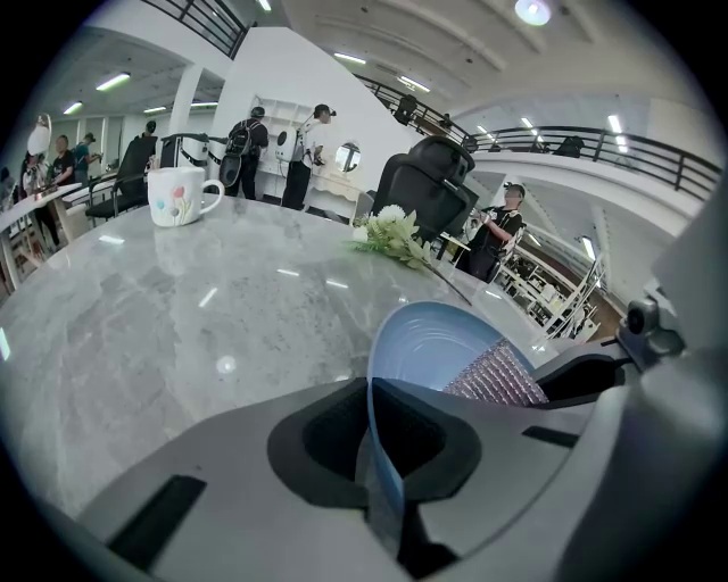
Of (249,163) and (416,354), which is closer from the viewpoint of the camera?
(416,354)

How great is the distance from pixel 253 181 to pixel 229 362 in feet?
11.34

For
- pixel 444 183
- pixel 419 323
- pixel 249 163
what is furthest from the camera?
pixel 249 163

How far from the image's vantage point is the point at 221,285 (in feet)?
0.48

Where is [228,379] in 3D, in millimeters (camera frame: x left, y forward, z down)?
(95, 91, 57)

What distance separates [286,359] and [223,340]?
0.05 meters

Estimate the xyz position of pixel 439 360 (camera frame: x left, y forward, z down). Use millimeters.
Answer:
(-77, 170, 71)

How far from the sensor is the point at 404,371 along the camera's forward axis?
14.6 centimetres

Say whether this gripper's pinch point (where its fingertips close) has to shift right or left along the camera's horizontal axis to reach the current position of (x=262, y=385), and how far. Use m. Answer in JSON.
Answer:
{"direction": "left", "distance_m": 0.080}

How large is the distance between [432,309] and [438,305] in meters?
0.01

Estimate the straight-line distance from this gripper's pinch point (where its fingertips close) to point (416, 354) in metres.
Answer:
0.07

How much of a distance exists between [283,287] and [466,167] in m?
0.84

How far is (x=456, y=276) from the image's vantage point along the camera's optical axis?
1.603ft

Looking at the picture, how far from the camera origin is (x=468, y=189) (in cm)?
129.7

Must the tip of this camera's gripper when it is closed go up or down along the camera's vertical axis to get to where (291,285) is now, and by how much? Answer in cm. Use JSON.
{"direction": "up", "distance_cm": 6.4}

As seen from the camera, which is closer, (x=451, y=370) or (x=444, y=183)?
(x=451, y=370)

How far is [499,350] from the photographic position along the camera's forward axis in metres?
0.10

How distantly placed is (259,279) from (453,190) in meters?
0.80

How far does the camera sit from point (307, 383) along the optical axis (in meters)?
0.11

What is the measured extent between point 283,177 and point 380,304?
12.054 feet

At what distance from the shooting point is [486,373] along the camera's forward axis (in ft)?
0.33

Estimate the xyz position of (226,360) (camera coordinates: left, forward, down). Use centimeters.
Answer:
(10.2, 9.9, 4.8)

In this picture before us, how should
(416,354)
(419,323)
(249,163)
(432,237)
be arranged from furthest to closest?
(249,163) > (432,237) > (419,323) > (416,354)

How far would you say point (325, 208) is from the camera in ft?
10.29

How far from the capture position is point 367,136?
255.8cm

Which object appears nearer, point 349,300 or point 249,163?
point 349,300

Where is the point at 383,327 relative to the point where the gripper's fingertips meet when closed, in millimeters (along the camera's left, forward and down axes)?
(-6, 31, -26)
